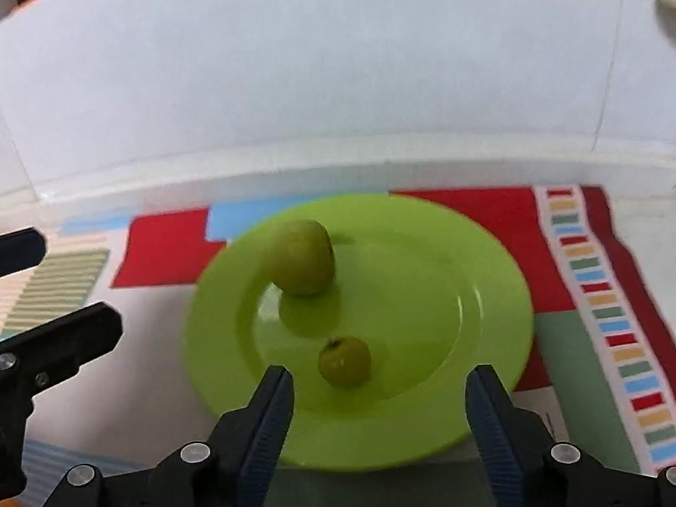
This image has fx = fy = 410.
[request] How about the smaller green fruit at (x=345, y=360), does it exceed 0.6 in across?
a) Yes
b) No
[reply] a)
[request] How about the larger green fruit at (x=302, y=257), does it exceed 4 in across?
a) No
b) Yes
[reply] a)
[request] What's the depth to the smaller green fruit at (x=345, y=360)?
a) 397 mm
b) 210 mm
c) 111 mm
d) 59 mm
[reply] b)
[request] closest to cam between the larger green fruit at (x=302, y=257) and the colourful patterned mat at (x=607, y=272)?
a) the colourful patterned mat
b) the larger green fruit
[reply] b)
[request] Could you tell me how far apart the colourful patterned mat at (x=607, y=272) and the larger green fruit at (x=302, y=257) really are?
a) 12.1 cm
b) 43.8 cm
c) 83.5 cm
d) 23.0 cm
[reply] d)
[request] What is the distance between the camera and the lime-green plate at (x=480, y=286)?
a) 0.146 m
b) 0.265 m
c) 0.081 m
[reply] b)
